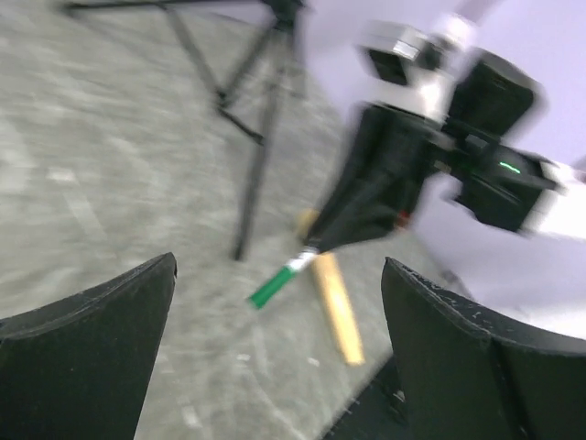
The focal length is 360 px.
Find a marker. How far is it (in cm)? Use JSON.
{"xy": [259, 298], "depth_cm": 25.4}
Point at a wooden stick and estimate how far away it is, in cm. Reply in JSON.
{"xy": [324, 266], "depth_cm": 53.9}
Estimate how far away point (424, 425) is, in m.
0.100
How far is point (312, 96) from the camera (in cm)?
81.1
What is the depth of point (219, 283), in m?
0.456
